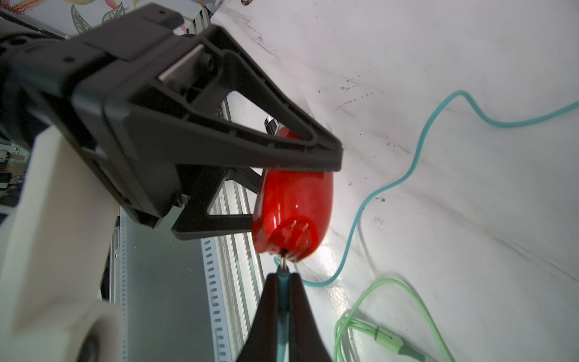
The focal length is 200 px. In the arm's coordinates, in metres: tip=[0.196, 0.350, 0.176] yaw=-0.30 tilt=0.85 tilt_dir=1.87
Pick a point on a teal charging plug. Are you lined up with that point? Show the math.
Teal charging plug: pixel (283, 291)
Going straight down, the gripper lands at: (361, 248)
Error right in the picture ≈ 0.005 m, after correcting for the viewing angle (in raw pixels, the point is left of the landing spot)
Error up in the picture ≈ 0.003 m
Picture right, in the arm's axes = (cos(yaw), sin(yaw)) = (cos(-0.30), sin(-0.30)) = (0.955, -0.296)
Picture up, in the arm's axes = (-sin(yaw), cos(yaw)) = (0.296, 0.955)
Move = error right · picture right + error up · picture up = 0.005 · (0.955, -0.296) + 0.003 · (0.296, 0.955) = (0.006, 0.001) m
Goal = tip + move = (0.196, 0.350) + (0.006, 0.001) = (0.202, 0.351) m
Distance to move = √(0.006² + 0.001²) = 0.006 m
Lined up (within 0.02 m)? 0.006 < 0.02, so yes
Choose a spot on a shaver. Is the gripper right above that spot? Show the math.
Shaver: pixel (294, 200)
Going straight down, the gripper lands at: (361, 248)
Error right in the picture ≈ 0.012 m, after correcting for the viewing angle (in raw pixels, the point is left of the landing spot)
Error up in the picture ≈ 0.037 m
Picture right, in the arm's axes = (cos(yaw), sin(yaw)) = (cos(-0.30), sin(-0.30)) = (0.955, -0.296)
Picture up, in the arm's axes = (-sin(yaw), cos(yaw)) = (0.296, 0.955)
Move = error right · picture right + error up · picture up = 0.012 · (0.955, -0.296) + 0.037 · (0.296, 0.955) = (0.022, 0.032) m
Goal = tip + move = (0.196, 0.350) + (0.022, 0.032) = (0.218, 0.382) m
Distance to move = √(0.022² + 0.032²) = 0.039 m
Lined up (within 0.02 m)? 0.039 ≥ 0.02, so no
